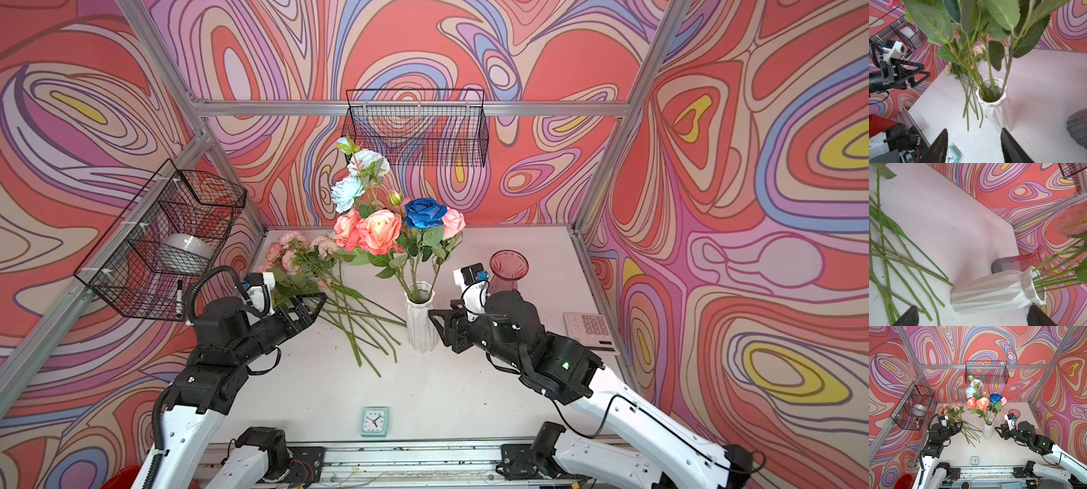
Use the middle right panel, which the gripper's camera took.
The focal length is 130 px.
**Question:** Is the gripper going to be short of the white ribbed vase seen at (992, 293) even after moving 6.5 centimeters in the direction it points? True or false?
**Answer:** True.

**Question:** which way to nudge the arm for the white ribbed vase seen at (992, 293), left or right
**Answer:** Right, no doubt.

